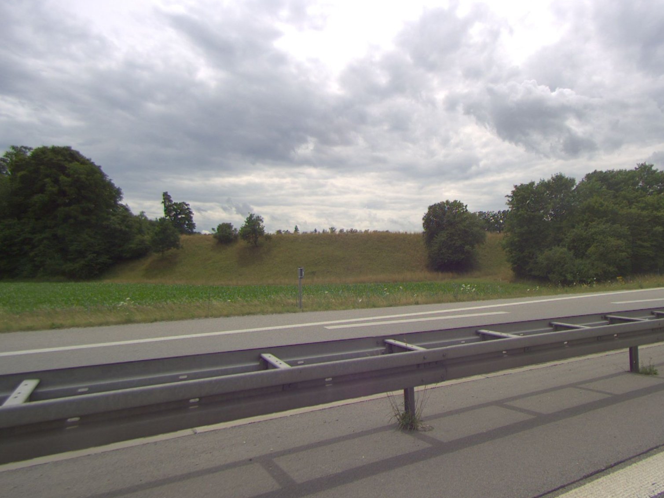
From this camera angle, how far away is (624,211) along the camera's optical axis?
5640 centimetres

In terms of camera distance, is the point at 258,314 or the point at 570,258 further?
the point at 570,258

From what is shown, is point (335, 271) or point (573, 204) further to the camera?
point (335, 271)

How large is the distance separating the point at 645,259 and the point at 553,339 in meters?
61.9

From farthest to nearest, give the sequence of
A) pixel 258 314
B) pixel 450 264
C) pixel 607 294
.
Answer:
pixel 450 264 → pixel 607 294 → pixel 258 314

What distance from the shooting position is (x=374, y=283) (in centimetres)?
5826

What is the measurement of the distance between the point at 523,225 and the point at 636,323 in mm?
59210

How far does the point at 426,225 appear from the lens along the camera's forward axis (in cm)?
7818

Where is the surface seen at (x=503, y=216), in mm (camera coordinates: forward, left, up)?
(62433, -25417, 4581)

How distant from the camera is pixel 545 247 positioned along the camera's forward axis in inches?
2188

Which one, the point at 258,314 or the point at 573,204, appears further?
the point at 573,204

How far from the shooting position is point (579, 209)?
62.2m

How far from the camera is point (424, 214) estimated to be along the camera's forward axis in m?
77.9

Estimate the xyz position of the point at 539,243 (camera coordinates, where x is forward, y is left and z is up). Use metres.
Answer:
(60.86, -30.08, 0.72)

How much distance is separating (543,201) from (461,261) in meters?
18.5

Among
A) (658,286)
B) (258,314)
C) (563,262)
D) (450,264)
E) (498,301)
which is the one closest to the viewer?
(258,314)

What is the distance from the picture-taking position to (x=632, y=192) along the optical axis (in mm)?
59535

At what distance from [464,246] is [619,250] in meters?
25.8

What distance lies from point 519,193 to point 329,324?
2335 inches

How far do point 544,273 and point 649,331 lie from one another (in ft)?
194

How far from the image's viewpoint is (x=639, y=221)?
53.9 metres

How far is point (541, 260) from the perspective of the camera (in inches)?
2142

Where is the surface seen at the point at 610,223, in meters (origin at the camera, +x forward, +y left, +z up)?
(53.44, -35.85, 3.19)
